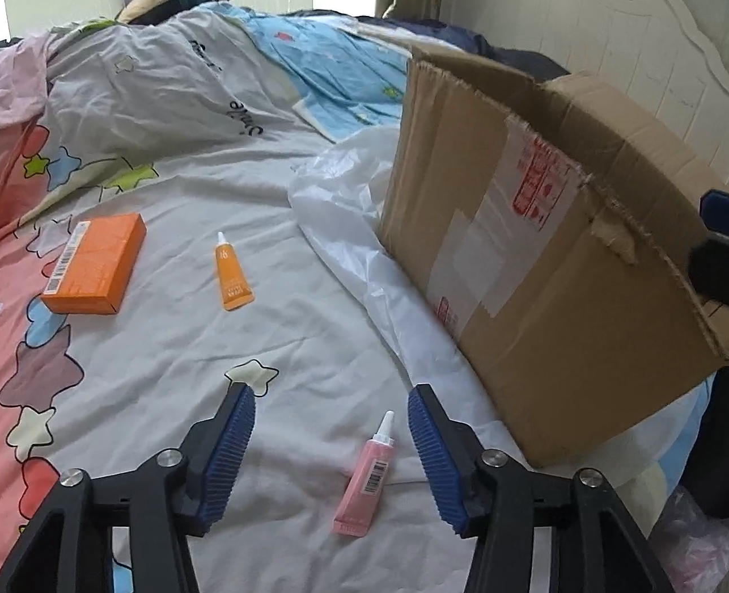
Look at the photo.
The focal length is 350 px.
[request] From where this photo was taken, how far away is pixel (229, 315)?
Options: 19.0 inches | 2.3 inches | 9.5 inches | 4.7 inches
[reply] 9.5 inches
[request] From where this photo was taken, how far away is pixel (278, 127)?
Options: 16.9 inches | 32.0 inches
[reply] 16.9 inches
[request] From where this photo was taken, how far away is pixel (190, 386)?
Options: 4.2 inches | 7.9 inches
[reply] 7.9 inches
